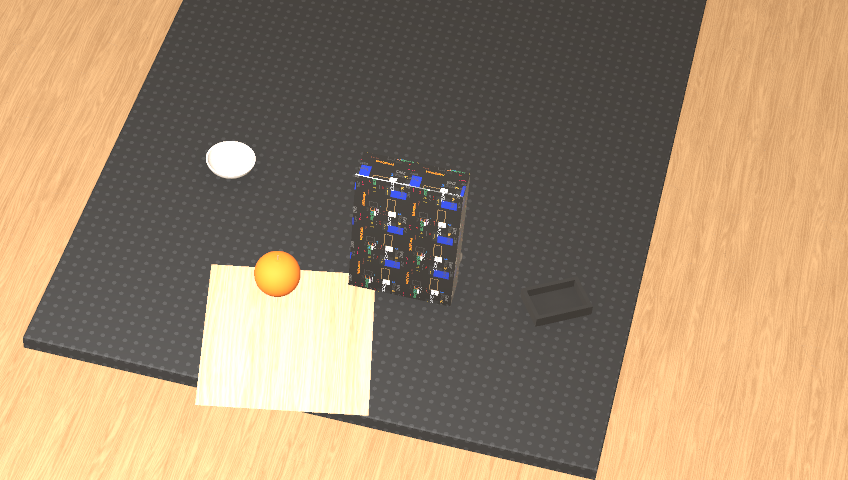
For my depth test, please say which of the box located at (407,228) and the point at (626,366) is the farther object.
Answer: The point at (626,366) sits farther back.
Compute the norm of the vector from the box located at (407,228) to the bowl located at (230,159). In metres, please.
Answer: approx 0.5 metres
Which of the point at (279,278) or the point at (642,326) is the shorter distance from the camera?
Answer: That would be the point at (279,278).
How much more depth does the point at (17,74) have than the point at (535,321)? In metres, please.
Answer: Approximately 1.3 metres.
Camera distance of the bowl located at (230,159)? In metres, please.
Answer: Its depth is about 4.1 metres.
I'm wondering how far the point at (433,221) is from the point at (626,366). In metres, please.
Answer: Best guess: 1.1 metres.
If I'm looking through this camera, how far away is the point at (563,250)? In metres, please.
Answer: About 4.0 metres from the camera.
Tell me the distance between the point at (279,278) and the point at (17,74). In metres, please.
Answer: It comes to 1.6 metres.
